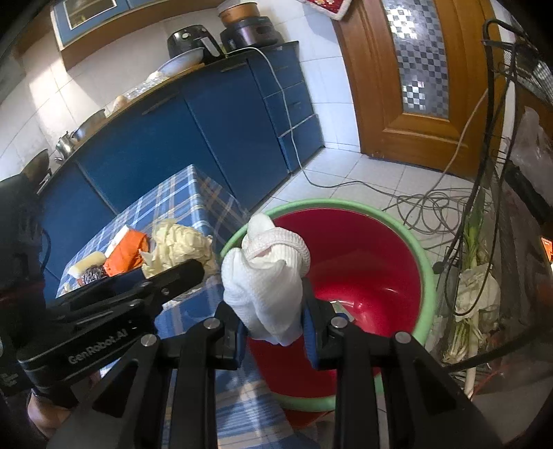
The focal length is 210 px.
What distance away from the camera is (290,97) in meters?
1.043

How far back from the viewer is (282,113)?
1045 millimetres

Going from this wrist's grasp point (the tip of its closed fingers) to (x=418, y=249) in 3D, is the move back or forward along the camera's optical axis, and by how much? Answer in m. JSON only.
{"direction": "forward", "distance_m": 0.042}

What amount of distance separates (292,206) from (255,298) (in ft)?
0.686

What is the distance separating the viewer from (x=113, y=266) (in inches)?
9.99

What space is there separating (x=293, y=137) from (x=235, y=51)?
0.619 meters

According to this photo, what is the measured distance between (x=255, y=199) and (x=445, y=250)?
954 millimetres

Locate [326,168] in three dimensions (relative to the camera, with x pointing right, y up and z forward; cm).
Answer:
(32.3, 37.4, 124.8)

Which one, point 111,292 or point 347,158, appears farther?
point 347,158

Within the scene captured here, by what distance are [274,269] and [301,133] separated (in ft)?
4.167

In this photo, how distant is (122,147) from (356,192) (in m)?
1.069

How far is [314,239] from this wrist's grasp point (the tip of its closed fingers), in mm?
189

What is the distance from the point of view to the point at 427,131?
0.793 meters

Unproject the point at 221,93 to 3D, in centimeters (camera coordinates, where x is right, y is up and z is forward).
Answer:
(-22.8, 58.0, 76.0)

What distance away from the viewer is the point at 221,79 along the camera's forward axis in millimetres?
732

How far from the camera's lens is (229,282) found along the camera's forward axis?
0.291 feet

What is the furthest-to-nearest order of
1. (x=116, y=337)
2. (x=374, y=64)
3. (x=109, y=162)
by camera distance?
(x=374, y=64) → (x=109, y=162) → (x=116, y=337)

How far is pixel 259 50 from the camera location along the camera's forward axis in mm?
766

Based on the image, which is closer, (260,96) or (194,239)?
(194,239)

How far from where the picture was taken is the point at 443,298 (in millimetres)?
491

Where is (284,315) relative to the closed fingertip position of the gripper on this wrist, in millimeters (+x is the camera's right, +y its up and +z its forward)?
(4, -3, -38)

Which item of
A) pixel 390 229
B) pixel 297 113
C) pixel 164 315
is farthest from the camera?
pixel 297 113

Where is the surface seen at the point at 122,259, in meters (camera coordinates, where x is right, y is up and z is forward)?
(-0.230, -0.048, 0.258)

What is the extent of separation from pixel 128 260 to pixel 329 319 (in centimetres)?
29.9

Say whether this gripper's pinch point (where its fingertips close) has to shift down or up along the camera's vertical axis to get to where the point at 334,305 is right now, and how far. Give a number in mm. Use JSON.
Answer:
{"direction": "down", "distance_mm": 111}

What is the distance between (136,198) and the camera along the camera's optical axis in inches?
26.28

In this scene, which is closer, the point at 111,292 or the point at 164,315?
the point at 111,292
